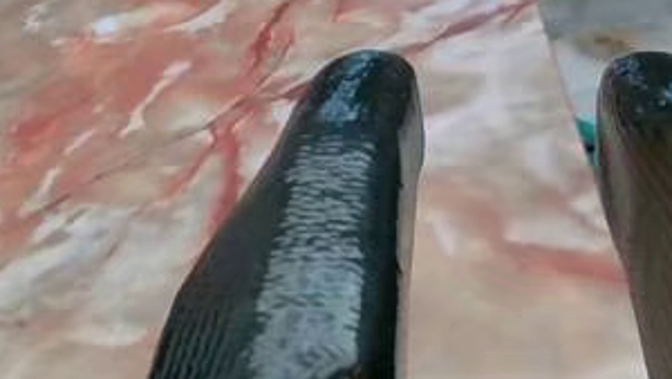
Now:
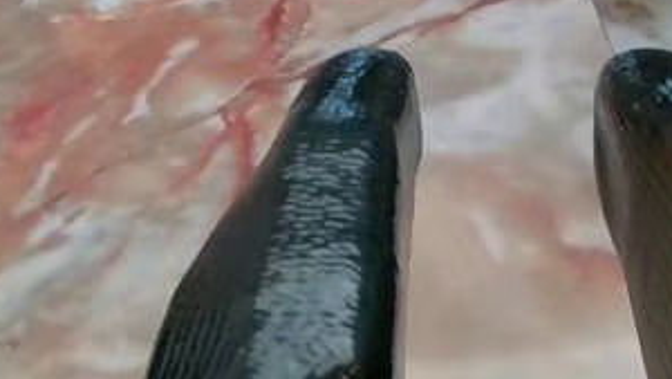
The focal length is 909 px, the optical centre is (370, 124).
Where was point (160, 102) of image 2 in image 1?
[153, 117]
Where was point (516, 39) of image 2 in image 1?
[477, 65]
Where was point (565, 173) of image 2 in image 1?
[514, 183]
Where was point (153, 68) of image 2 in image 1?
[148, 87]
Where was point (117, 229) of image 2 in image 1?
[114, 228]
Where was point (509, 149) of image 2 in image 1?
[465, 160]
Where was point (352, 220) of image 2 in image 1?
on the gripper
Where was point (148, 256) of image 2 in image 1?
[142, 251]
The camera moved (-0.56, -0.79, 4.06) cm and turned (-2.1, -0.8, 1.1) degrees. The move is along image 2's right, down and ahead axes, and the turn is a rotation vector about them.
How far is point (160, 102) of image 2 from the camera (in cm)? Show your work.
Match in image 1: (153, 117)
Lens distortion: small
With the camera's turn undone = (153, 117) rotated by (2.1, 0.8, -1.1) degrees = (166, 88)
Parallax in y = 88 - 102 = -14 px
Pixels from centre = 88 - 124 = -36 px
Depth = (focal length · move down - pixels from centre · move ahead) / parallax = (909 · (-0.79) - (-36) · 4.06) / (-14) = (-718.11 - (-146.16)) / (-14) = -571.95 / (-14) = 40.9 cm
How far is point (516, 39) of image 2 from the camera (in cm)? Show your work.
Match in image 1: (477, 65)
Lens distortion: small
With the camera's turn undone = (477, 65) rotated by (2.1, 0.8, -1.1) degrees = (489, 29)
Parallax in x = 489 - 516 = -27 px
Pixels from centre = 489 - 370 = 119 px
Depth = (focal length · move right - pixels from centre · move ahead) / parallax = (909 · (-0.56) - 119 · 4.06) / (-27) = (-509.04 - 483.14) / (-27) = -992.18 / (-27) = 36.7 cm
